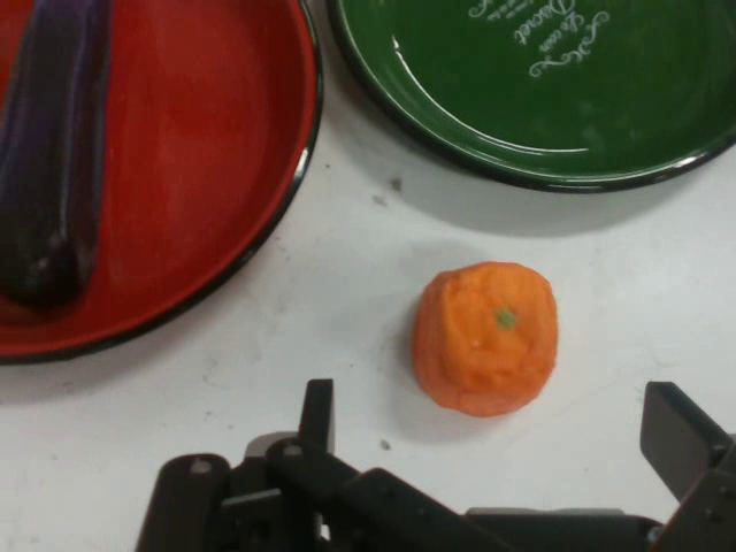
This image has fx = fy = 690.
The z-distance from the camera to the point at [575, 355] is thirty centimetres.
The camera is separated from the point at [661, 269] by thirty-two centimetres.
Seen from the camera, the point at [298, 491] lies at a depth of twelve centimetres.
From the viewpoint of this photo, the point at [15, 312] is thirty centimetres away.
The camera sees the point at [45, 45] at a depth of thirty-one centimetres.
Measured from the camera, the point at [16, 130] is thirty centimetres away.
